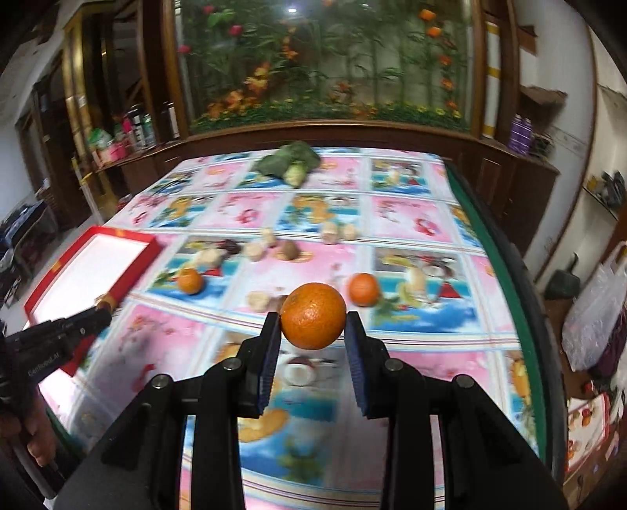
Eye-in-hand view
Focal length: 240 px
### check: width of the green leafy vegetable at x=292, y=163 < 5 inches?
Yes

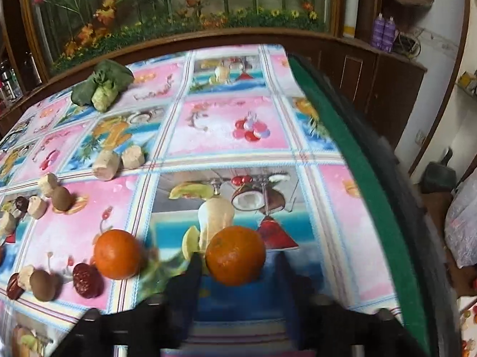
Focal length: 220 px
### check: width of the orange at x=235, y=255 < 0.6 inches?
No

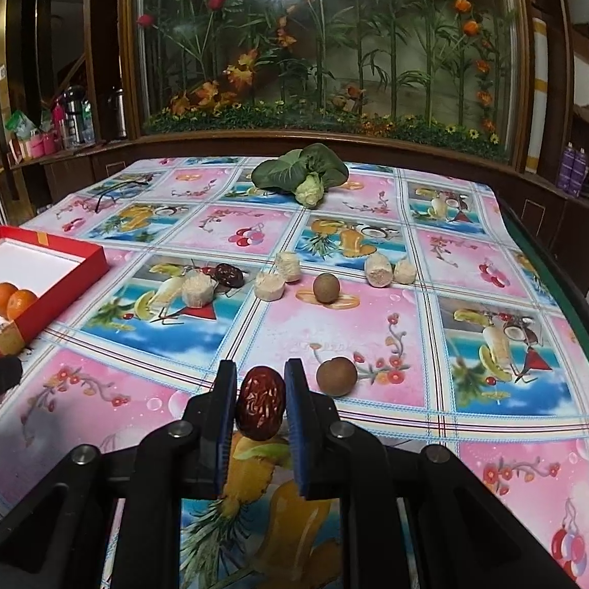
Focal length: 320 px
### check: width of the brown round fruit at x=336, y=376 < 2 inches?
Yes

